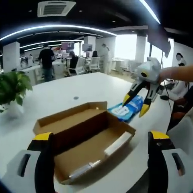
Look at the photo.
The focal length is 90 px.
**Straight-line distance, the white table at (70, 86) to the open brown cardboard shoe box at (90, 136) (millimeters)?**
The 3D distance between the white table at (70, 86) and the open brown cardboard shoe box at (90, 136) comes to 593 millimeters.

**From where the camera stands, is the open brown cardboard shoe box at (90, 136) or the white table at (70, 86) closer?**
Between the open brown cardboard shoe box at (90, 136) and the white table at (70, 86), the one closer to the camera is the open brown cardboard shoe box.

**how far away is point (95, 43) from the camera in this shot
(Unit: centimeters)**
The range from the camera to point (95, 43) is 591.4 centimeters.

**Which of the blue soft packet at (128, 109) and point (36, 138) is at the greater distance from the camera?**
Of the blue soft packet at (128, 109) and point (36, 138), the more remote from the camera is the blue soft packet at (128, 109).

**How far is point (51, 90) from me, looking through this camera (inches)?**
Measured from the camera, point (51, 90) is 28.7 inches away.

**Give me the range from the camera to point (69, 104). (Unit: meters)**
Seen from the camera, point (69, 104) lies at a depth of 0.541 meters.

